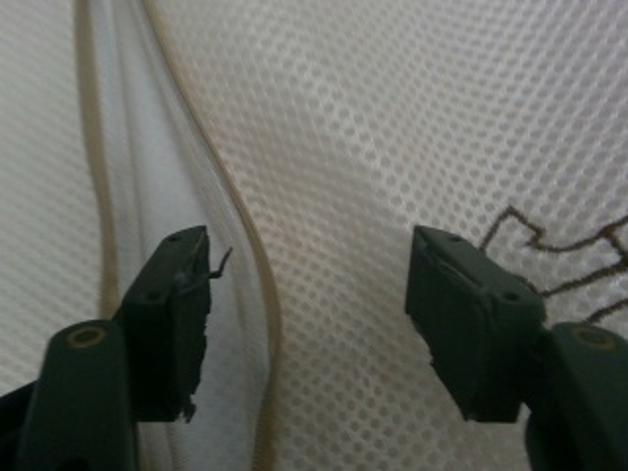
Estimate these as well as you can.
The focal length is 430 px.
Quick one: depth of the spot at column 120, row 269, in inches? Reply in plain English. The depth of the spot at column 120, row 269 is 4.7 in.
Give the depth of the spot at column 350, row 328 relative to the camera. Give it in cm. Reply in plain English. Seen from the camera, the spot at column 350, row 328 lies at a depth of 11.5 cm.
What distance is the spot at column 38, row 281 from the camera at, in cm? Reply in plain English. The camera sees the spot at column 38, row 281 at a depth of 11.8 cm.
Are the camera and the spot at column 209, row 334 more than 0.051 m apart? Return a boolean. True
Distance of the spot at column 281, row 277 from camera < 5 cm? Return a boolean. False
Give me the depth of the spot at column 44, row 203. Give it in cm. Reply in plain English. The spot at column 44, row 203 is at a depth of 12.3 cm.
